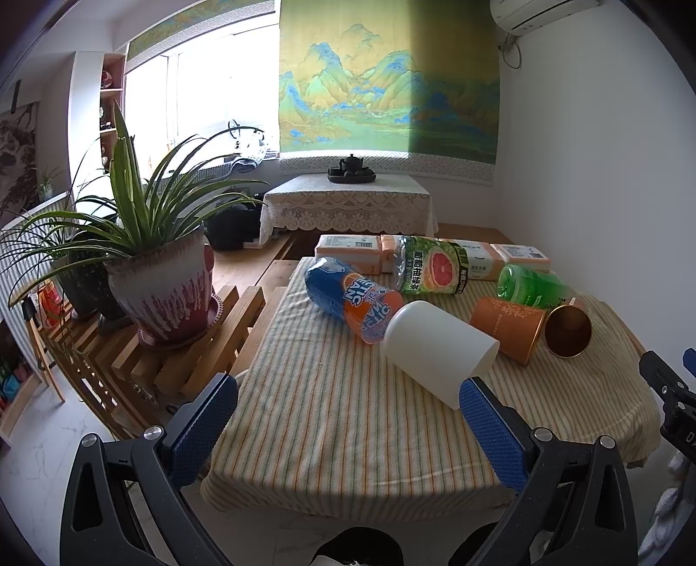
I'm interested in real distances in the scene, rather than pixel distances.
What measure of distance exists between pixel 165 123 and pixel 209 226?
186.1 cm

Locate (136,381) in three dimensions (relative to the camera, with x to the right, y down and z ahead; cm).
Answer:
(-30.9, 12.3, 28.1)

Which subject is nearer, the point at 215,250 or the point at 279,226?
the point at 279,226

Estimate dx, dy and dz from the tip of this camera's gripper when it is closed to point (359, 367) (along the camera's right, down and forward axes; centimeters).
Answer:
(1.0, 4.3, 15.5)

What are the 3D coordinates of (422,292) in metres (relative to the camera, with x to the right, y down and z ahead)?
(0.106, -0.006, 0.384)

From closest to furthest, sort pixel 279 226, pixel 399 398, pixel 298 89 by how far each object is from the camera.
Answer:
1. pixel 399 398
2. pixel 279 226
3. pixel 298 89

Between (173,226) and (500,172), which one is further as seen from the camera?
(500,172)

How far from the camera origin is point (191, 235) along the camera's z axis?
28.3 cm

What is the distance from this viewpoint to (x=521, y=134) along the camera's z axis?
1.227 meters

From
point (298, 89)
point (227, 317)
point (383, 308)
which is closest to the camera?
point (383, 308)

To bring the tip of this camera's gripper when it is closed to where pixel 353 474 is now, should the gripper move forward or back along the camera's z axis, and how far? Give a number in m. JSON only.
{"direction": "forward", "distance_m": 0.051}

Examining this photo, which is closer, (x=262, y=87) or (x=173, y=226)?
(x=173, y=226)

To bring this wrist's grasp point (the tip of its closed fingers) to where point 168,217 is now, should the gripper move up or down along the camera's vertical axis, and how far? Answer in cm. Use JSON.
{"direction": "up", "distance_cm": 13.6}

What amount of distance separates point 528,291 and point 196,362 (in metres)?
0.485

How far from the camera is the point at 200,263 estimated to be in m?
0.302

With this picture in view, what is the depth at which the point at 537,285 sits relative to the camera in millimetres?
338

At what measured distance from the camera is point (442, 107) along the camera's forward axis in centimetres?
135.4

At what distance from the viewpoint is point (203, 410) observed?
0.078 m

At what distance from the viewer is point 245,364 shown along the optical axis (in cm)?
28.7

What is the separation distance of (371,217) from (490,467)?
1.051m

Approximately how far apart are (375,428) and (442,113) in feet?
6.048

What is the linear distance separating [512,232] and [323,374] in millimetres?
1767

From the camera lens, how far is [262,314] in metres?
0.381

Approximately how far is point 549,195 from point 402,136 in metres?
0.988

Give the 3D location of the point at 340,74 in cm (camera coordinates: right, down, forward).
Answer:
(-6.0, -143.0, 128.4)

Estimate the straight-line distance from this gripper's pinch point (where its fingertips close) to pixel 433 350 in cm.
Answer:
11.7

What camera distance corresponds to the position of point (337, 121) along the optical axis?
1477 millimetres
